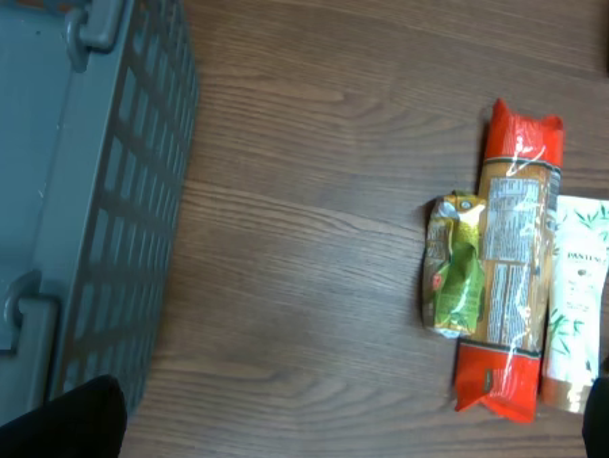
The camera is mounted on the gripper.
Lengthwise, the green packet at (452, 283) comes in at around 125 millimeters.
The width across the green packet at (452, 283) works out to 55 millimeters.
